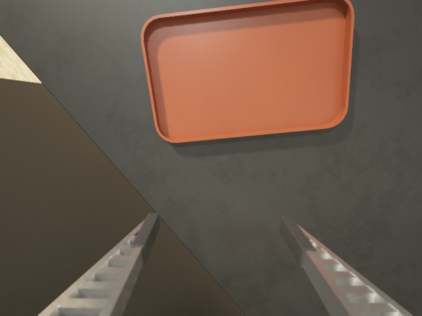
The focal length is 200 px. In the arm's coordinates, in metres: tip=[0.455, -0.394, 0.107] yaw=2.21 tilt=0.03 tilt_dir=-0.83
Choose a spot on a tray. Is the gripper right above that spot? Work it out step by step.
Tray: at (249, 68)
Spot straight below the gripper: (217, 171)
Offset right in the image ≈ 0.026 m
Offset up in the image ≈ 0.103 m
Image right, in the arm's axes = (cos(yaw), sin(yaw)) = (cos(2.21), sin(2.21)) = (-0.597, 0.803)
Image up, in the arm's axes = (-sin(yaw), cos(yaw)) = (-0.803, -0.597)
Move = offset right × image right + offset up × image up = 0.026 × (-0.597, 0.803) + 0.103 × (-0.803, -0.597) = (-0.098, -0.041) m
Target = tip + move = (0.455, -0.394) + (-0.098, -0.041) = (0.357, -0.435) m
Length of the move = √((-0.098)² + (-0.041)²) = 0.106 m
Lined up (within 0.02 m)? 0.106 ≥ 0.02, so no
